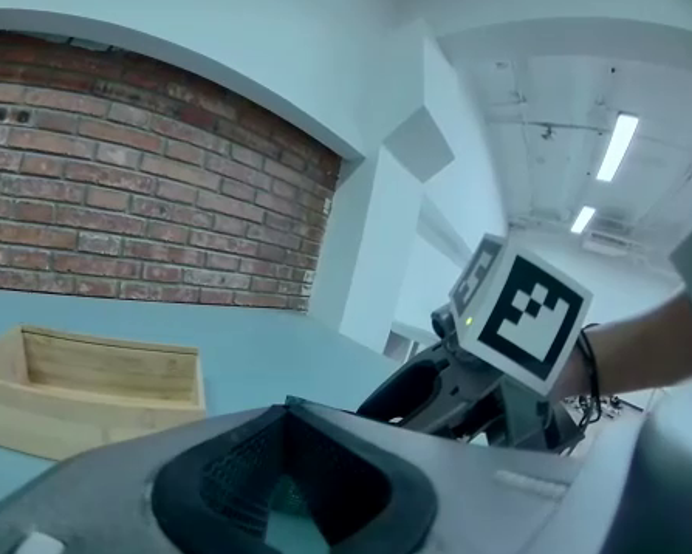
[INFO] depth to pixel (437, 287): 229.7 cm
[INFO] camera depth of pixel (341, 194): 95.4 cm
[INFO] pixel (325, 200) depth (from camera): 94.9 cm
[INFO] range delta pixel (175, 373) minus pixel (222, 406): -3.9 cm
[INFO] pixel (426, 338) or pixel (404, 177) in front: pixel (404, 177)
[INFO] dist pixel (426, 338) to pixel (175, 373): 126.9 cm
